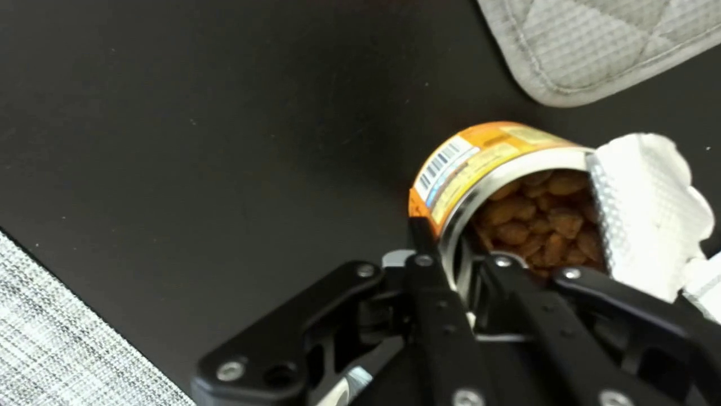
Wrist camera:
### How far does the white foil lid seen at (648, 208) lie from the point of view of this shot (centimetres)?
14.2cm.

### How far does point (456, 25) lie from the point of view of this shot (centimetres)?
18.0cm.

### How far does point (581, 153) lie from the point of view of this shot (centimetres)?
14.8cm.

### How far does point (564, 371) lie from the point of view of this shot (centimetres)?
7.7cm.

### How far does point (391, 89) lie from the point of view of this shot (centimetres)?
18.8cm.

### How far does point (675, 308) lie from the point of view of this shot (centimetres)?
10.6cm.

